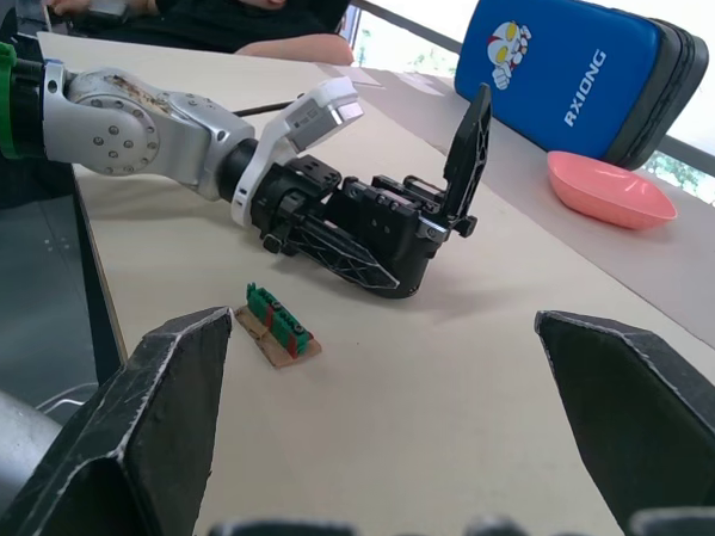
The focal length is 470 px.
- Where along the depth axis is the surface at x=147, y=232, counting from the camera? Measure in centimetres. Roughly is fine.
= 31
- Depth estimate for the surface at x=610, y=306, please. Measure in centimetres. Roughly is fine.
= 37
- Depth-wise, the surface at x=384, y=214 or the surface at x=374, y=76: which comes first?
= surface at x=384, y=214
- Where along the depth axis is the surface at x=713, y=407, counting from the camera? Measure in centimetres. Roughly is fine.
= 6
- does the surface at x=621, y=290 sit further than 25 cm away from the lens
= Yes
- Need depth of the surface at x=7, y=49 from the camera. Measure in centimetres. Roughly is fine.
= 28
